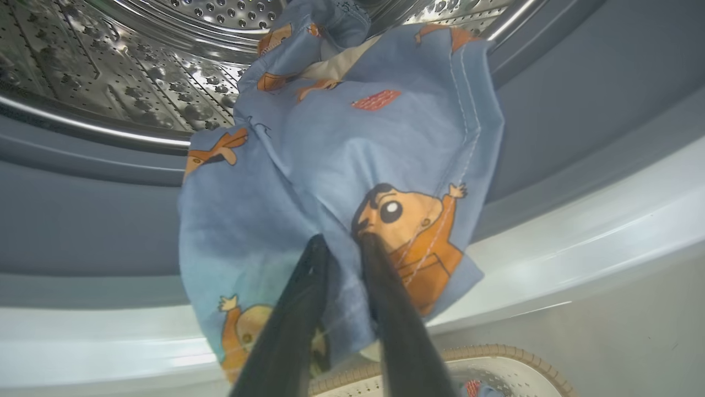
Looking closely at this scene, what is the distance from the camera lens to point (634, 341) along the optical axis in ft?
1.070

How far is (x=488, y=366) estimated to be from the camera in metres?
0.235

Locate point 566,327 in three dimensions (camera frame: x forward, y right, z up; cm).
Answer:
(34.4, 28.1, -17.7)

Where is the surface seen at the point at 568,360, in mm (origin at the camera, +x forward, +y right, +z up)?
(324, 270, -209)

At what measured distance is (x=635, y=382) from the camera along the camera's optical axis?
0.991 ft

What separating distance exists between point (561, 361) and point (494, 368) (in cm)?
16.9

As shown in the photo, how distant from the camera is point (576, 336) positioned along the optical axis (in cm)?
33.8

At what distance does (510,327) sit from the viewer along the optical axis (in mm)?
349

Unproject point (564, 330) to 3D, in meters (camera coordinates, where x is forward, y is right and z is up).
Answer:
(0.342, 0.278, -0.180)

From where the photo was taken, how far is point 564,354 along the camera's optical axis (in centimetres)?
32.8

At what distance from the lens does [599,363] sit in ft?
1.044

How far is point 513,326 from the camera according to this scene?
34.9 cm

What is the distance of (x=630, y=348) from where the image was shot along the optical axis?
12.68 inches
